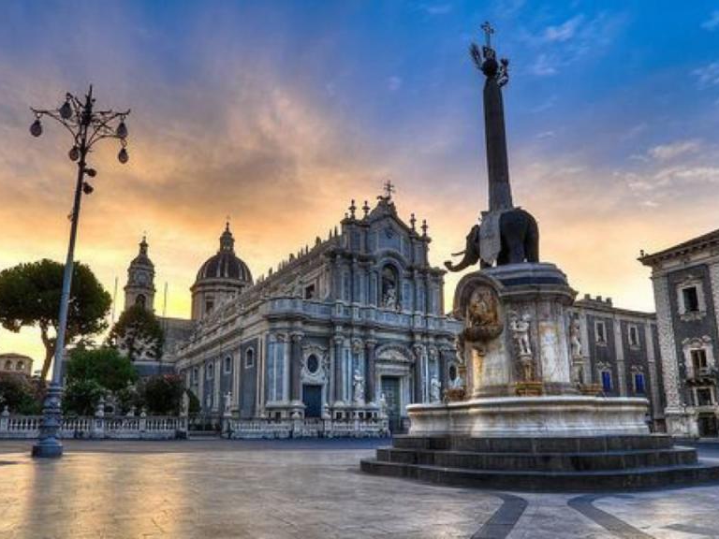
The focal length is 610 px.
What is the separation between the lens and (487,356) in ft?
40.5

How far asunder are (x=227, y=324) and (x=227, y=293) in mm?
28452

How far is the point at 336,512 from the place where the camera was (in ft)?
22.1

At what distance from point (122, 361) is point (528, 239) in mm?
40887

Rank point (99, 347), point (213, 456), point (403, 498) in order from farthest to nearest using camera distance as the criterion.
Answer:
1. point (99, 347)
2. point (213, 456)
3. point (403, 498)

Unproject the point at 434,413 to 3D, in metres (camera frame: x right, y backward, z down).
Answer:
(1.58, -12.72, 3.01)

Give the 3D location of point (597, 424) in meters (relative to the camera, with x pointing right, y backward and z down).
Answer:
(4.28, -10.92, 2.79)

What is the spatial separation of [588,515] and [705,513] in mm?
1277

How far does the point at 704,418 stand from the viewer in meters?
33.4

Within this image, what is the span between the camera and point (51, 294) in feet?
143

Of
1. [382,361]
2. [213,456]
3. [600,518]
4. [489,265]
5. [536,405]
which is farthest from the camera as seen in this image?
[382,361]

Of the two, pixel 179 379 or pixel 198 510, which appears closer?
pixel 198 510

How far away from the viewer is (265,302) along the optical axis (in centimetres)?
4182

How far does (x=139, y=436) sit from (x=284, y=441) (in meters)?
7.55

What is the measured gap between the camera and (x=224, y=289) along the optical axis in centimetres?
7730

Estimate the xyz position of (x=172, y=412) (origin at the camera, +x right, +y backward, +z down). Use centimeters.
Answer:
(-1252, -4050, 957)

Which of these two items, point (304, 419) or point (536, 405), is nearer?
point (536, 405)

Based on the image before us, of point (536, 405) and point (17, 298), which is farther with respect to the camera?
point (17, 298)

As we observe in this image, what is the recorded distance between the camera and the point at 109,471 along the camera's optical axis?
11790 mm

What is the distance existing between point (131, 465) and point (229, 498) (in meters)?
6.66

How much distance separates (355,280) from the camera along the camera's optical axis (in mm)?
45093

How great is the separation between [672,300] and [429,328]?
17.5 meters

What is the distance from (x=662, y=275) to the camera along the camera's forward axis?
3646 centimetres
